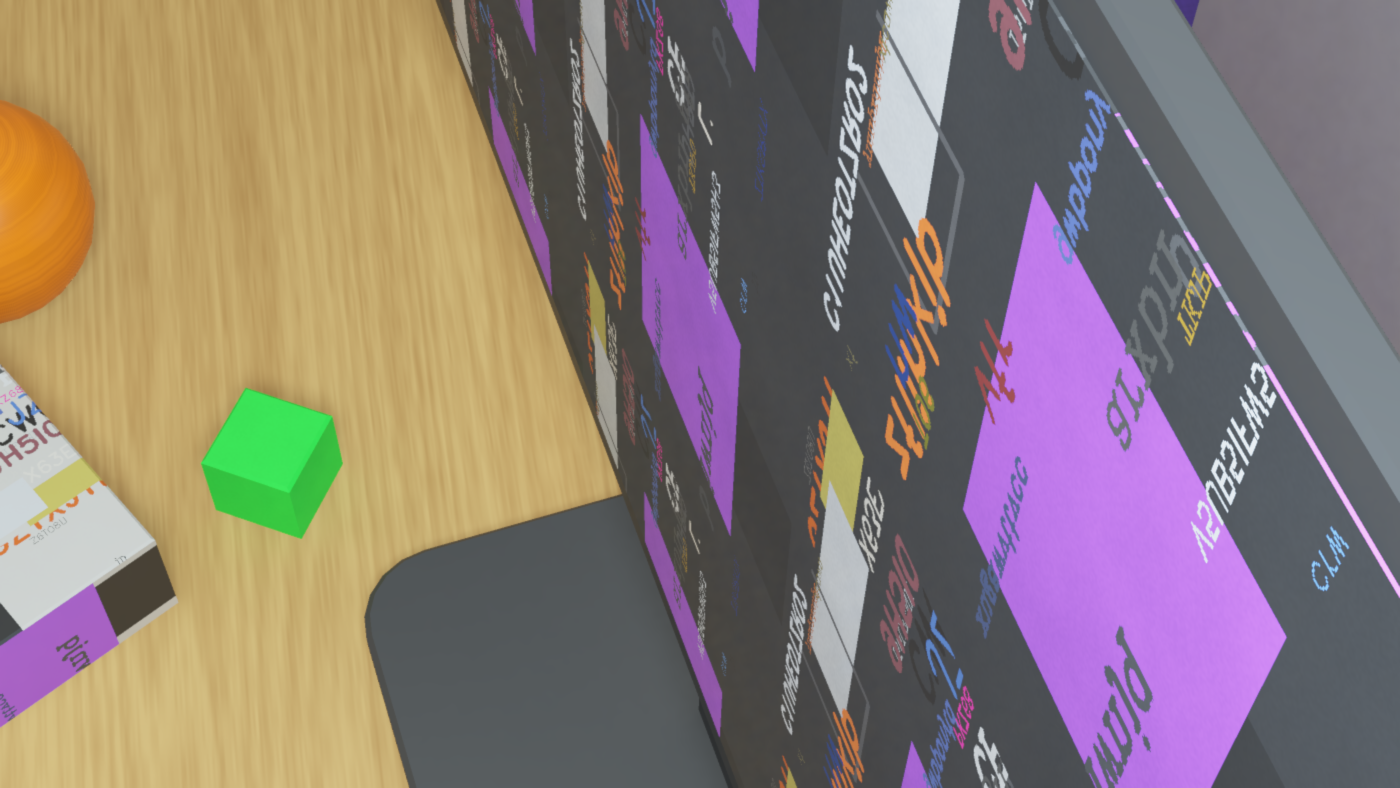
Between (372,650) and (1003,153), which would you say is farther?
(372,650)

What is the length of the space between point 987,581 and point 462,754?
1.215 ft

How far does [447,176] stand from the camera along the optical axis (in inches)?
31.67

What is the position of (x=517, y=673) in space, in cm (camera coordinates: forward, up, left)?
(68.1, -8.7, 5.7)

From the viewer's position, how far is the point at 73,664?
0.68 meters

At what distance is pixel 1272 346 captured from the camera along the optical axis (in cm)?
21.5

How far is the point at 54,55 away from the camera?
2.738 ft

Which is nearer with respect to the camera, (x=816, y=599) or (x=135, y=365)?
(x=816, y=599)

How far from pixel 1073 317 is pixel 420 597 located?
0.46 m

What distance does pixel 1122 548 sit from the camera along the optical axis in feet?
0.87

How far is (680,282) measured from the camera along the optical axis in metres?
0.48

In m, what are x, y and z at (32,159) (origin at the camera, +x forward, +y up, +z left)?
(0.723, 0.077, 0.220)

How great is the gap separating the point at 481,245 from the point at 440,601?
0.15 m

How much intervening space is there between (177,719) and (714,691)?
0.20m

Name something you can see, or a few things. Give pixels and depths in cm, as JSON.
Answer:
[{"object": "block", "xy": [272, 462], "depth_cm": 69.7}]

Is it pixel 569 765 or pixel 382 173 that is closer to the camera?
pixel 569 765

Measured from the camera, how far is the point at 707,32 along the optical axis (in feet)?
1.30

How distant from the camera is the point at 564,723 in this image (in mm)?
671
